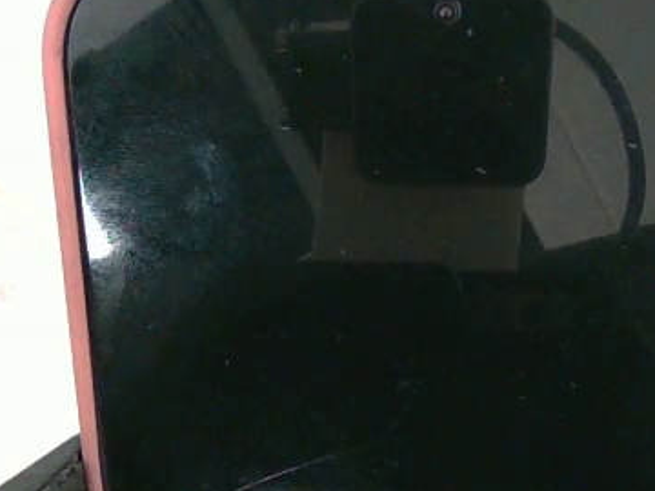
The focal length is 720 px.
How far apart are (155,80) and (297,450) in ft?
0.144

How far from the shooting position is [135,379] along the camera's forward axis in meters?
0.083

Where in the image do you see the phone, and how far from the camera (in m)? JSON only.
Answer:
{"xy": [384, 386], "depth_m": 0.080}

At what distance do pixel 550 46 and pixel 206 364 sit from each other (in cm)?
5.1

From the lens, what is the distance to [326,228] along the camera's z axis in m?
0.078

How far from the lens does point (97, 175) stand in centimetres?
7.9

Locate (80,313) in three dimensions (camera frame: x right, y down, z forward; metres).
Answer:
(-0.028, 0.008, 0.082)

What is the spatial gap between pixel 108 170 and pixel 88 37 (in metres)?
0.014

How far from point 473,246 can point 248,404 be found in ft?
0.102

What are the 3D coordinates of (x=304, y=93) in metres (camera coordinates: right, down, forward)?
(-0.002, -0.016, 0.076)

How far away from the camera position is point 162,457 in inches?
3.32

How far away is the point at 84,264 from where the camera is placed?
0.081 m

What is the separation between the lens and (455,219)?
77 mm

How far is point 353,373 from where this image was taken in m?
0.080

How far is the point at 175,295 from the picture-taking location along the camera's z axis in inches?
3.18
